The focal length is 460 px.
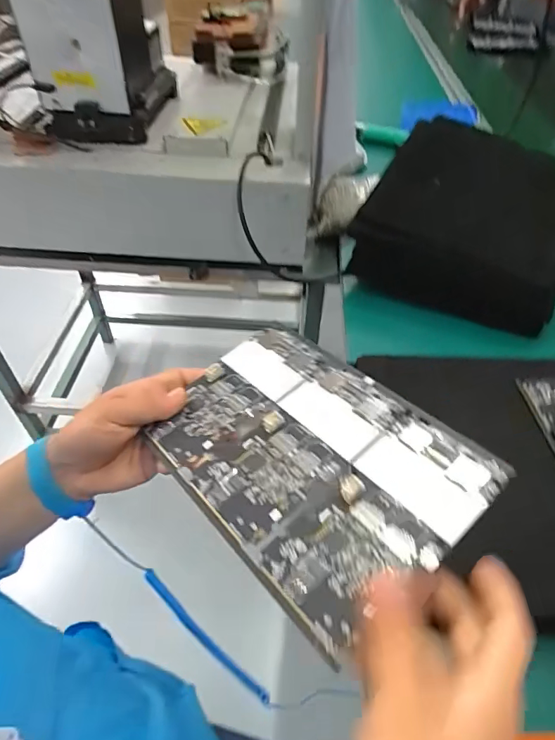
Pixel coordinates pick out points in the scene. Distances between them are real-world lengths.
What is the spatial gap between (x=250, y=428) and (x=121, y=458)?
3.74 inches

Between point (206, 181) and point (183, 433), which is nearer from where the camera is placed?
point (183, 433)

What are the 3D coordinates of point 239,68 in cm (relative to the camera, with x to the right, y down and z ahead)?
(-7.0, -55.5, 84.0)

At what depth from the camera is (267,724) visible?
21.57 inches

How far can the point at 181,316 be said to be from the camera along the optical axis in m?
1.489

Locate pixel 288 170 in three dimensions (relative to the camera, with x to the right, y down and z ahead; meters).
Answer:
(0.015, -0.270, 0.620)

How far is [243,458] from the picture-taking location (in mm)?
293

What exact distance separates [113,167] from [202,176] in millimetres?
130

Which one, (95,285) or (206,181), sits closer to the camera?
(206,181)

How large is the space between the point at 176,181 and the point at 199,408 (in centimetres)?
39.5

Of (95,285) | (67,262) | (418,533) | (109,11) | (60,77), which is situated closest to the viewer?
(418,533)

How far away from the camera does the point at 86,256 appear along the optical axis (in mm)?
698

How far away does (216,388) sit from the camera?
33.7cm

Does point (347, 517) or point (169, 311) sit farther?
point (169, 311)

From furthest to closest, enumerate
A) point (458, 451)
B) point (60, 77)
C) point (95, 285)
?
point (95, 285)
point (60, 77)
point (458, 451)

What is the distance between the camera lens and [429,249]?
603mm

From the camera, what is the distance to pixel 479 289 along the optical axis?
59.6cm

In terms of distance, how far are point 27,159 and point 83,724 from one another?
649 mm

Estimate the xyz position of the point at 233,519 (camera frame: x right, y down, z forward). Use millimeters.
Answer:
(-25, 85, 264)

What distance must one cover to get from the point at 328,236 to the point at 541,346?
1.135 ft

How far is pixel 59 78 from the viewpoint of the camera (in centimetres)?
59.3

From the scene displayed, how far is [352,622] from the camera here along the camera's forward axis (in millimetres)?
220

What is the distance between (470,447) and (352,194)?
1.934ft
